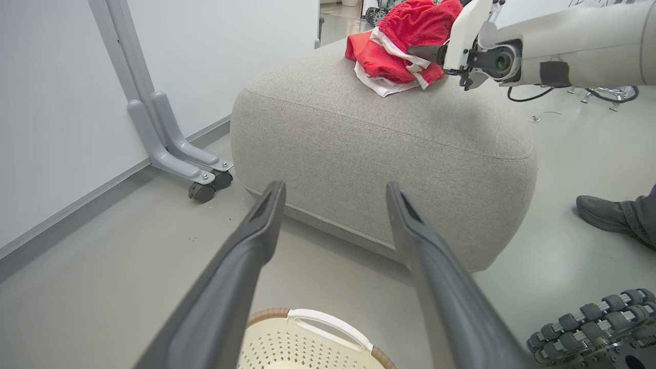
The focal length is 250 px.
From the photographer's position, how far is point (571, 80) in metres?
0.274

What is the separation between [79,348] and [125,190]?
39.9 cm

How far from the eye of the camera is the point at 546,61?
27.9 centimetres

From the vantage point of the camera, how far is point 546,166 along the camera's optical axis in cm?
92.5

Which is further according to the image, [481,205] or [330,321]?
[481,205]

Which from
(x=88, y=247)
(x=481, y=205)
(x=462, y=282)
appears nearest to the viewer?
(x=462, y=282)

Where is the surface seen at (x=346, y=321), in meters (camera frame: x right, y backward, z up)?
(0.033, -0.469, -0.274)

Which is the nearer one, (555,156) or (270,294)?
(270,294)

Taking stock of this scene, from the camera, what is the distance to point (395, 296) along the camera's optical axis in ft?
1.691

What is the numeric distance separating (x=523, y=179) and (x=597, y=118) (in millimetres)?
1633

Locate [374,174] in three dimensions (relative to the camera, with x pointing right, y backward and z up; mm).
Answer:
(72, -396, 2)

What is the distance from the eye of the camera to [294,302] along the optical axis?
0.487 metres

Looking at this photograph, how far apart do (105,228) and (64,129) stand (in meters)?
0.240

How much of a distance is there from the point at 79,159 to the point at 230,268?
0.695 m

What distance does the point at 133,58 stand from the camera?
56.7cm

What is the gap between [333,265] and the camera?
0.557 meters

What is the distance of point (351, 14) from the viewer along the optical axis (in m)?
4.220

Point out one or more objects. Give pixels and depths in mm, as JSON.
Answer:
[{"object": "clothing", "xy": [400, 46], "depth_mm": 398}]
